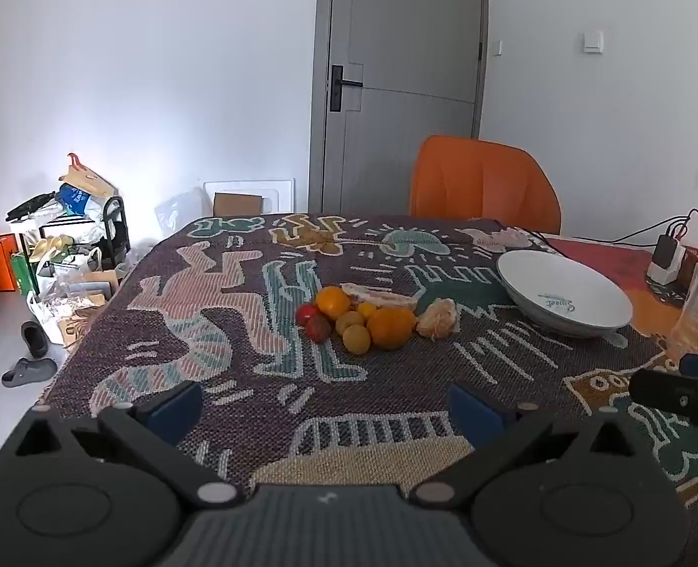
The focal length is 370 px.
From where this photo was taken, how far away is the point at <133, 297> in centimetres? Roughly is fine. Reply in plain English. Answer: Its depth is about 38 centimeters.
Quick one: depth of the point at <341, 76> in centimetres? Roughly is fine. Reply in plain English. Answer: Somewhere near 159 centimeters.
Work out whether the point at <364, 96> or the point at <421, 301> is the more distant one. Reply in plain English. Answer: That would be the point at <364, 96>.
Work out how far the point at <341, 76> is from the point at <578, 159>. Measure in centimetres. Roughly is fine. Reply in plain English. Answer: Looks like 111 centimeters.
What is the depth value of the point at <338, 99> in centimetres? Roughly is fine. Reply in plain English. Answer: Roughly 164 centimeters from the viewpoint.
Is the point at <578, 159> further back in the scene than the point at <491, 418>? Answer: yes
